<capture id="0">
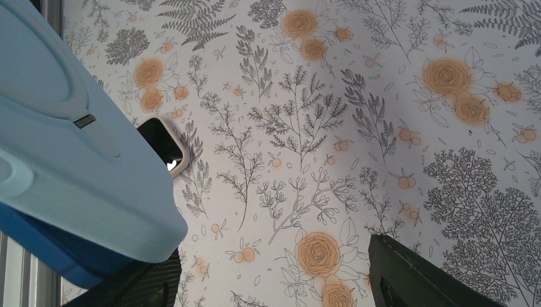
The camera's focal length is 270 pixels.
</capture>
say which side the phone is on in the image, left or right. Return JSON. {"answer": "left"}
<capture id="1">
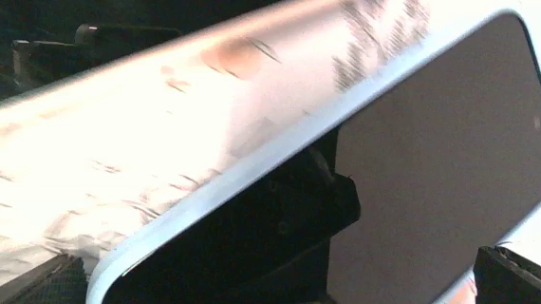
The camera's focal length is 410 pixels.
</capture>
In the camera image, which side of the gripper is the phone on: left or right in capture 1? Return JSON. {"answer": "right"}
